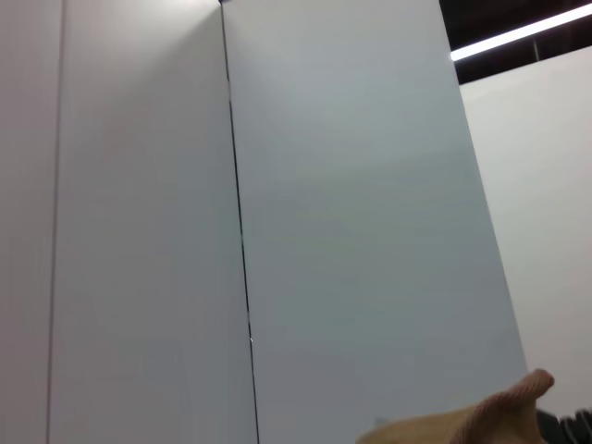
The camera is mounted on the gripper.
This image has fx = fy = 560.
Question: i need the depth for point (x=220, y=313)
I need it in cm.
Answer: 82.7 cm from the camera.

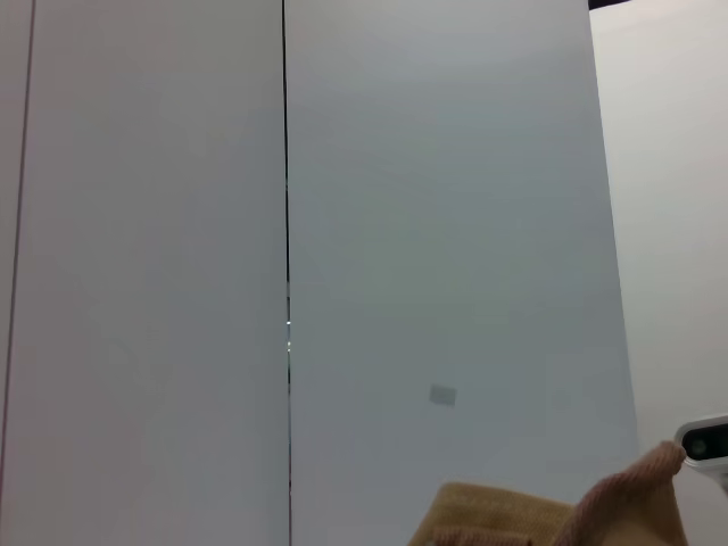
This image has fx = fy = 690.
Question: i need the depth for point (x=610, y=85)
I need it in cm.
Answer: 227.3 cm from the camera.

